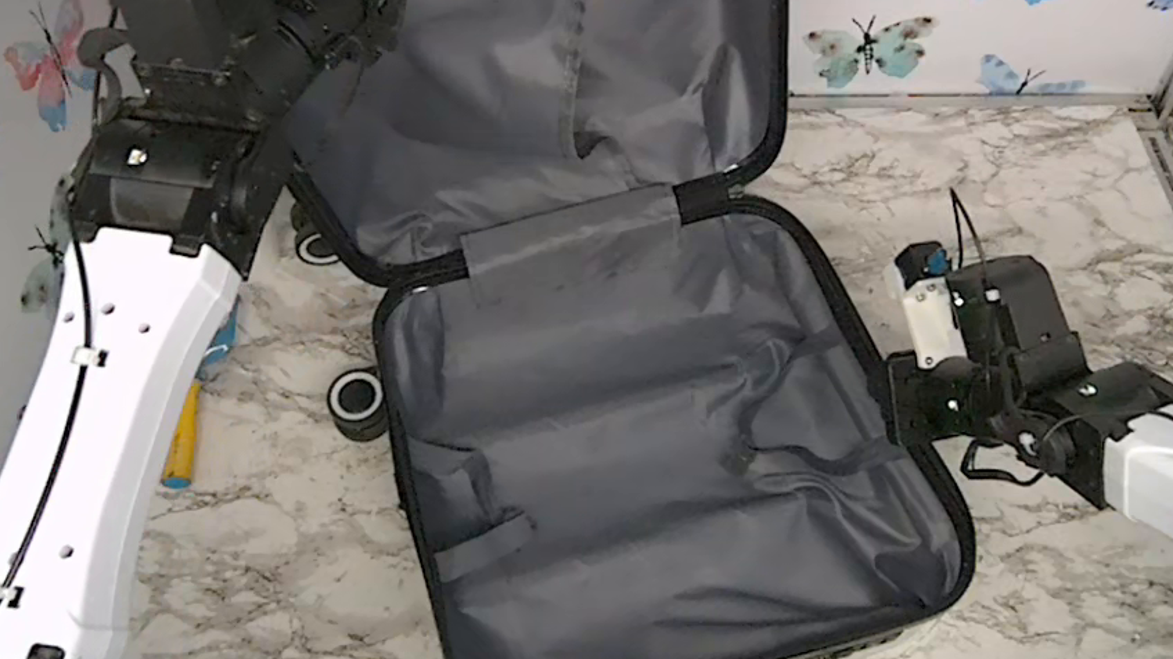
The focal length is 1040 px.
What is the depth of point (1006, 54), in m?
1.22
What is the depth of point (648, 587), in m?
0.85
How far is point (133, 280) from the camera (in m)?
0.46
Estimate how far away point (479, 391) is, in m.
0.98
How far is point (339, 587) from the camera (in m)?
0.88
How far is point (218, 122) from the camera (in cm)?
51.1
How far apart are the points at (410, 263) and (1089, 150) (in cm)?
77.3
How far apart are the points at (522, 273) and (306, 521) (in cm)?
28.6
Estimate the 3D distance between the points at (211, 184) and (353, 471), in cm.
53.4
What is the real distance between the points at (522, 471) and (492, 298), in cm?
16.1
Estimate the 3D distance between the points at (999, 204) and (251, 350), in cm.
79.6
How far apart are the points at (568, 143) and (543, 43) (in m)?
0.09
